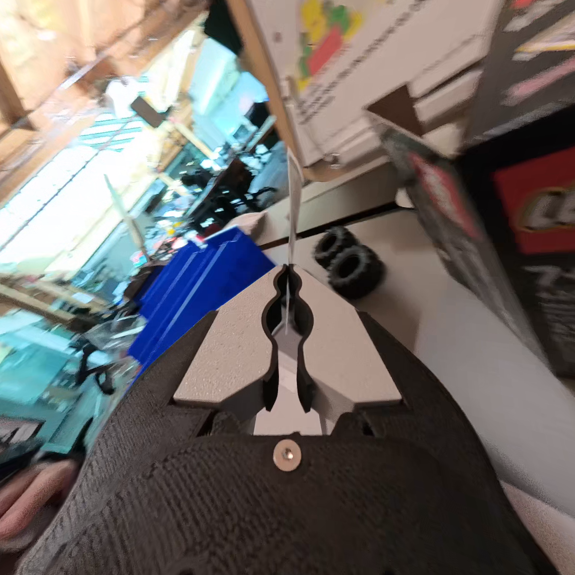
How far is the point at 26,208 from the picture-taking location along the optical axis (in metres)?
4.156

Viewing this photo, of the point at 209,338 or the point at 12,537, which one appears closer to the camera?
the point at 209,338

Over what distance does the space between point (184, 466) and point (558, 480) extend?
15.4cm

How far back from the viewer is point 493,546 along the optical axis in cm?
3.9

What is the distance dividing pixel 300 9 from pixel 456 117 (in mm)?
147

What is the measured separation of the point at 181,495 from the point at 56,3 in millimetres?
5657

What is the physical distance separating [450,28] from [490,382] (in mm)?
195

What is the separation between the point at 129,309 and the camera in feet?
4.648

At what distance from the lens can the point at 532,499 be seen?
102mm

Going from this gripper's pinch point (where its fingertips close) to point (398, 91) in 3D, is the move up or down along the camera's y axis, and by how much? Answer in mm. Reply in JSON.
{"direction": "up", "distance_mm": 83}

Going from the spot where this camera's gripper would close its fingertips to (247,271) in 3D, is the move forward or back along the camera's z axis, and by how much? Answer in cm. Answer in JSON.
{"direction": "forward", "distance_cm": 23.4}

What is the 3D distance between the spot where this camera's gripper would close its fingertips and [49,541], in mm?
132

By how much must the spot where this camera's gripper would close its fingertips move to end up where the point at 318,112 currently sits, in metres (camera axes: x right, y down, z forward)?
(0.027, -0.138, 0.057)

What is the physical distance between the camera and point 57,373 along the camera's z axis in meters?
4.458

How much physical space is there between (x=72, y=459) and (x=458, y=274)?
376 millimetres

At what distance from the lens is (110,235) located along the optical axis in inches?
189.58

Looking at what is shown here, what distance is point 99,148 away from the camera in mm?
4517

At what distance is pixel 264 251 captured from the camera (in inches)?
20.68

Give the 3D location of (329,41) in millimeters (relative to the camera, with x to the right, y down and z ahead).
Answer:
(31, -181, 177)

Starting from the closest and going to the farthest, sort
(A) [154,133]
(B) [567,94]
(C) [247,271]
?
(B) [567,94] < (C) [247,271] < (A) [154,133]

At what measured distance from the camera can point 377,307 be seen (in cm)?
22.3

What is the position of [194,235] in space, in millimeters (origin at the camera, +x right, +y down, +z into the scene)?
(-1908, -1060, 4950)

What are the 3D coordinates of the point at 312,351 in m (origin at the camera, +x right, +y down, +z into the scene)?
(0.008, 0.021, 0.078)

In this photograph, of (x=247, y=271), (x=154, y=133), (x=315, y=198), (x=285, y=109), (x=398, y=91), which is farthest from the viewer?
(x=154, y=133)

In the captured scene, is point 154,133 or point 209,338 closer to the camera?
point 209,338

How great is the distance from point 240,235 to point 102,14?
19.937ft

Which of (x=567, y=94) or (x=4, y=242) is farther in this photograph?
(x=4, y=242)
